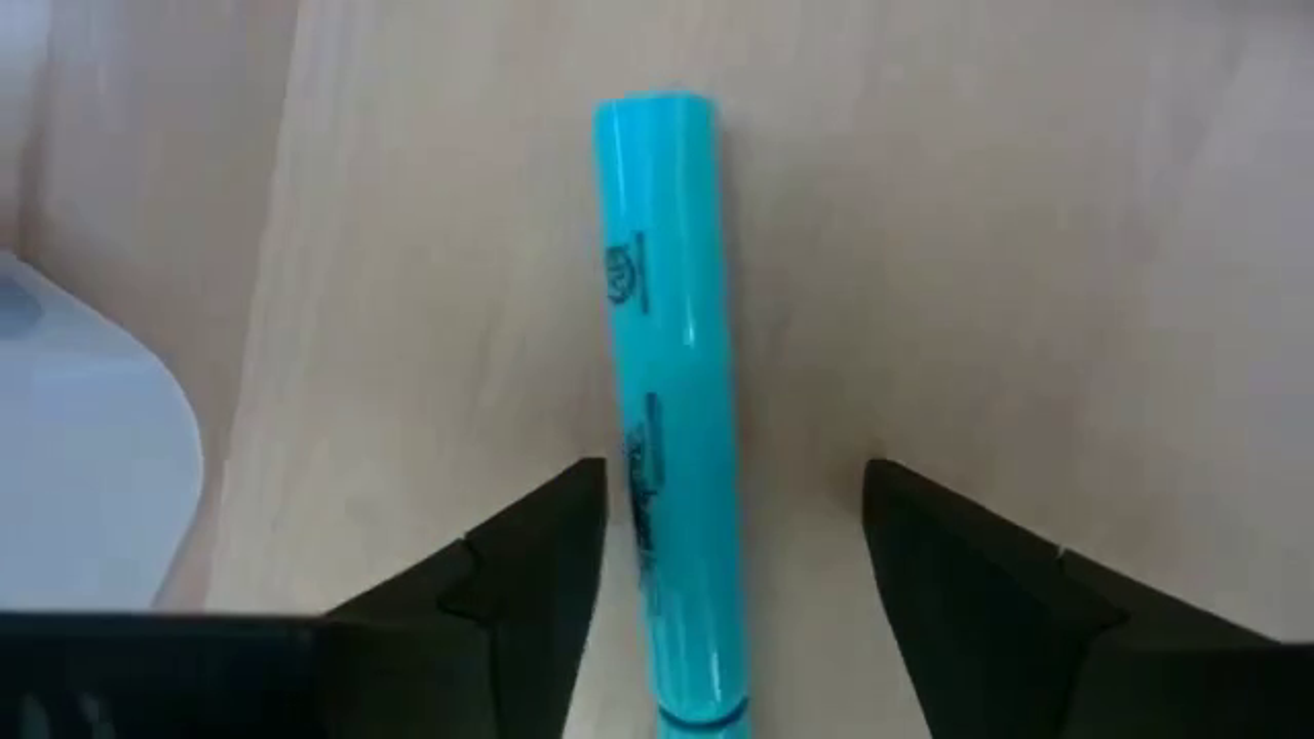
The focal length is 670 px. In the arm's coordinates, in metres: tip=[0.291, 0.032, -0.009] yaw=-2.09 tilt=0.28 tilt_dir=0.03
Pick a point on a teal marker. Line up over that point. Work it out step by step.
Teal marker: pixel (668, 391)
Spot straight below the gripper: (724, 492)
Gap right in the image ≈ -0.007 m
Gap up in the image ≈ 0.018 m
Image right, in the arm's axes = (cos(yaw), sin(yaw)) = (cos(-2.09), sin(-2.09)) = (-0.496, -0.868)
Image up, in the arm's axes = (-sin(yaw), cos(yaw)) = (0.868, -0.496)
Move = gap right · image right + gap up · image up = -0.007 · (-0.496, -0.868) + 0.018 · (0.868, -0.496) = (0.019, -0.003) m
Goal = tip + move = (0.291, 0.032) + (0.019, -0.003) = (0.310, 0.029) m
Distance to move = √(0.019² + (-0.003)²) = 0.019 m
Already lined up (within 0.02 m)? 0.019 < 0.02, so yes
